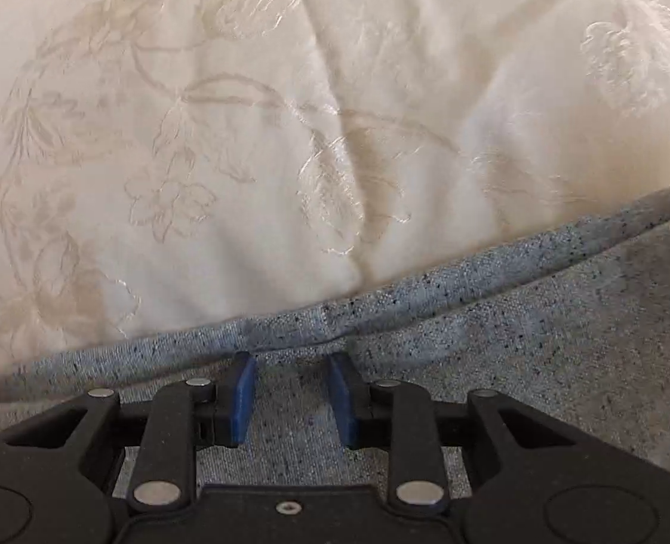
Tell me the distance from the viewpoint to the surface at x=284, y=252. In millimeters, please. Digits only.
=> 156
Tell me the distance from the viewpoint to the bed at pixel x=166, y=107. In millimeters, please. Digits only.
=> 173
Tell me the distance from the viewpoint to the pants at pixel x=554, y=377. In millimeters, please. Digits only.
=> 134
Tell me the distance from the viewpoint to the surface at x=137, y=303. In millimeters, please. Digits only.
=> 152
Tell me the distance from the viewpoint to the surface at x=13, y=20. In millimeters, please. Digits only.
=> 207
